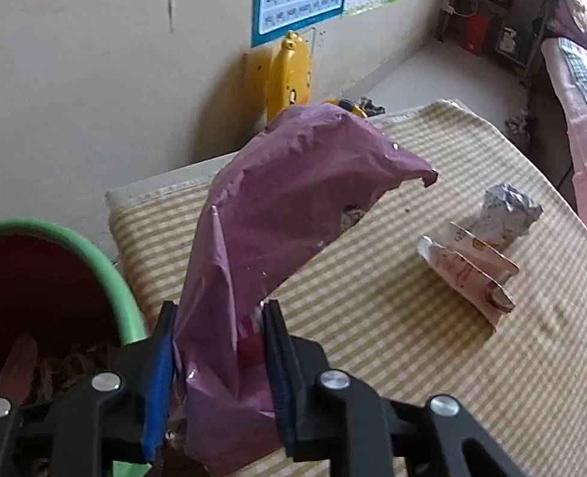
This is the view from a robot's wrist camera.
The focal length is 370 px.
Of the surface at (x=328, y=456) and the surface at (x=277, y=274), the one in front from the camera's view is the surface at (x=328, y=456).
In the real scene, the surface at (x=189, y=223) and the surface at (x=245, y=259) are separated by 205 mm, point to point.
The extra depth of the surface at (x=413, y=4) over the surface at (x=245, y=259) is 1246 mm.
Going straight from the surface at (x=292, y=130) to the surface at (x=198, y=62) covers 516 mm.
